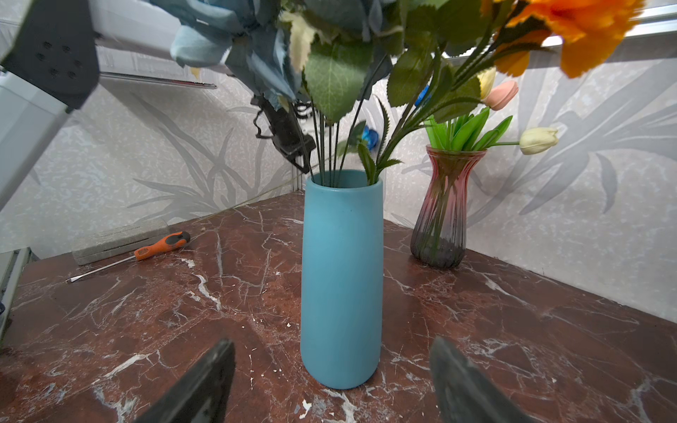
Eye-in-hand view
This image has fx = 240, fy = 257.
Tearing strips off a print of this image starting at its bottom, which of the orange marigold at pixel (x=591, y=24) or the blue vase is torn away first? the blue vase
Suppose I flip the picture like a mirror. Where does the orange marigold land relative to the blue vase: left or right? left
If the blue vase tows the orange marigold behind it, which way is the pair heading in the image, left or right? left
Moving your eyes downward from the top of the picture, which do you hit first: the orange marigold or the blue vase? the orange marigold
